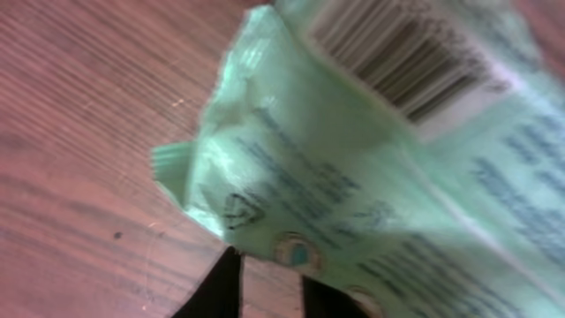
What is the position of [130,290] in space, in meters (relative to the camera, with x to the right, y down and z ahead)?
(-0.068, 0.060, 0.128)

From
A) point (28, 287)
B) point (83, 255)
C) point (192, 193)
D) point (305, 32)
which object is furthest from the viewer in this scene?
point (28, 287)

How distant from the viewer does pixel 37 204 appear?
4.41 inches

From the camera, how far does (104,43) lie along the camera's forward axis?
74mm

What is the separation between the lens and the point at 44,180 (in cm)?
10.5

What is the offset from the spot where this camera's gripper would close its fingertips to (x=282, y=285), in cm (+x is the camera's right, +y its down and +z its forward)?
(0.1, 1.3, 1.2)

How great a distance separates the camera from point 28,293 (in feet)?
0.487

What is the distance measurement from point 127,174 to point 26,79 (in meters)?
0.039

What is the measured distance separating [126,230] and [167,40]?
2.97 inches

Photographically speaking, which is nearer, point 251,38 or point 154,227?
point 251,38

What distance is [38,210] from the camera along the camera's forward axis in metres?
0.114

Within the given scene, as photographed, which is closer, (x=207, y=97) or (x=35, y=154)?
(x=207, y=97)

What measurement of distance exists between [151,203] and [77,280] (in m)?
0.074

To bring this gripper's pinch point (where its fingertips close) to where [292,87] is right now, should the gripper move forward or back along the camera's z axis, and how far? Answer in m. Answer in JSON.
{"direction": "back", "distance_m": 0.026}

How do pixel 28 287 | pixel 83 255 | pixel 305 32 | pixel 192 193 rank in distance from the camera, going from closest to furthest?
pixel 305 32, pixel 192 193, pixel 83 255, pixel 28 287

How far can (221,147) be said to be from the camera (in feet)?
0.259

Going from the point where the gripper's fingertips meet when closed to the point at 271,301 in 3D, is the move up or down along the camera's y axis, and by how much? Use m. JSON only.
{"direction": "down", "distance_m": 0.022}

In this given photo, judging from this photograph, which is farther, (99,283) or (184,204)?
(99,283)

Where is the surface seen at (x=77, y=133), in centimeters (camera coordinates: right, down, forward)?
(-6.5, -0.8, 9.1)

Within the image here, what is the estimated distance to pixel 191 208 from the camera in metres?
0.092

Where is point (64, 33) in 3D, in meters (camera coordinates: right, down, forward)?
(-0.057, -0.033, 0.075)

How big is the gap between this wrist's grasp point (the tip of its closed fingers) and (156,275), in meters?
0.059

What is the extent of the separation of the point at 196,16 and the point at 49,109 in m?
0.059

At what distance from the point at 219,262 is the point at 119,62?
0.061m

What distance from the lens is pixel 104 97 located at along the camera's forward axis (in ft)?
0.270

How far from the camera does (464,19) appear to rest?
5.8cm

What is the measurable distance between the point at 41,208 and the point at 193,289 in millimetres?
69
